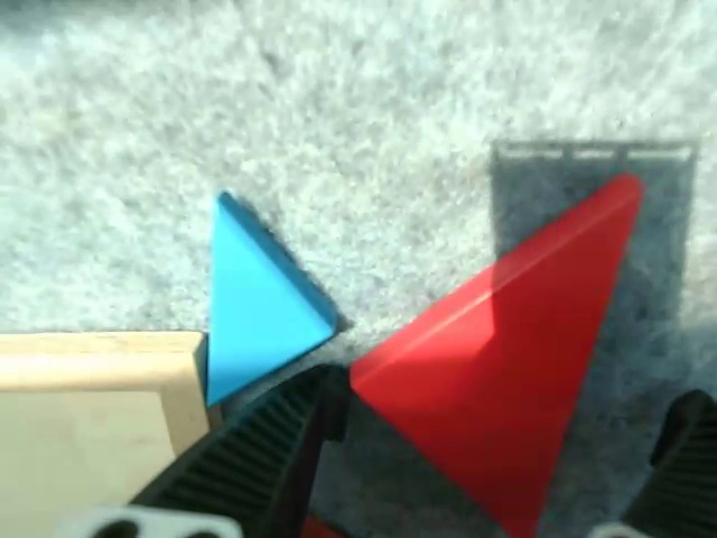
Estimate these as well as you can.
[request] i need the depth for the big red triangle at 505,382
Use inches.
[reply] The big red triangle at 505,382 sits about 4.2 in away.
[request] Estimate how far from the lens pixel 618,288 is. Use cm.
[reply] 10.6 cm from the camera.
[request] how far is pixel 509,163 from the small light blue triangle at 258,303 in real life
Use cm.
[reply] About 5.5 cm apart.
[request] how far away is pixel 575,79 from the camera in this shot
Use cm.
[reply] It's about 8.8 cm away.
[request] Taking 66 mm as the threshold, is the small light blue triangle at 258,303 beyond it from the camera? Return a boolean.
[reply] true
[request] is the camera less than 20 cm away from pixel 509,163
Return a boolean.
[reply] true
